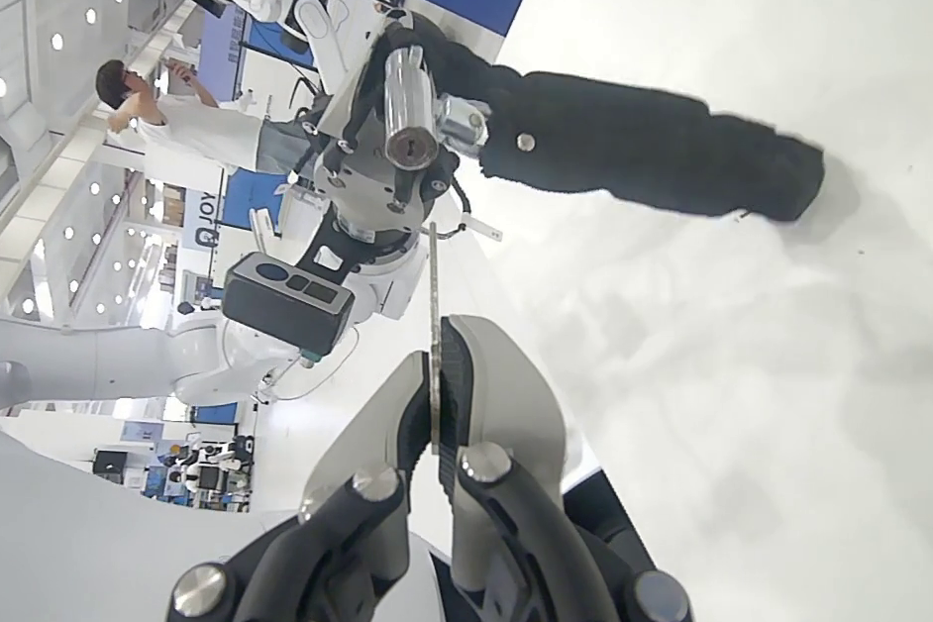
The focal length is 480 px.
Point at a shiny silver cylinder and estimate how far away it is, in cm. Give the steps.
Location: (411, 144)
Endpoints: (384, 107), (434, 107)
Size in pixels = 434 - 384 = 50 px
Physical size ~ 1.8 cm
Distance from the camera = focal length * physical size / size in pixels = 480 * 1.8 / 50 = 17.3 cm
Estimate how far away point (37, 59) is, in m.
4.671
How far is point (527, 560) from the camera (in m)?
0.073
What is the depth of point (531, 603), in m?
0.071
